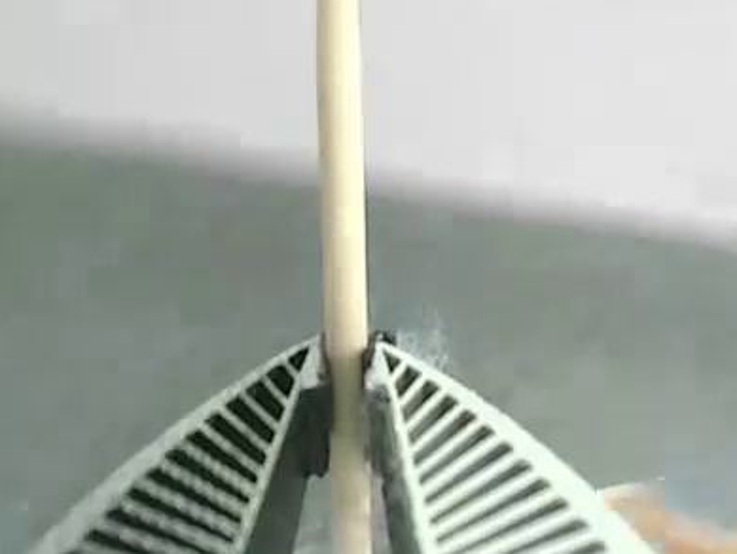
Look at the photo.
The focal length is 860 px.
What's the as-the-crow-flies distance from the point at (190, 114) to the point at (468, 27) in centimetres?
Roughly 17.3 centimeters in a straight line.
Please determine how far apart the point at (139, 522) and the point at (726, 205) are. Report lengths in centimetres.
Estimated: 59.9 centimeters.
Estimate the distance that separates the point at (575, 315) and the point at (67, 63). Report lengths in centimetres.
roughly 32.2 centimeters
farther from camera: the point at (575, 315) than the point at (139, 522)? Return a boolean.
True
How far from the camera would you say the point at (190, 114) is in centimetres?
It's about 44.6 centimeters away.
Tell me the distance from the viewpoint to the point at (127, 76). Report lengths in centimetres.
That's 43.0 centimeters.
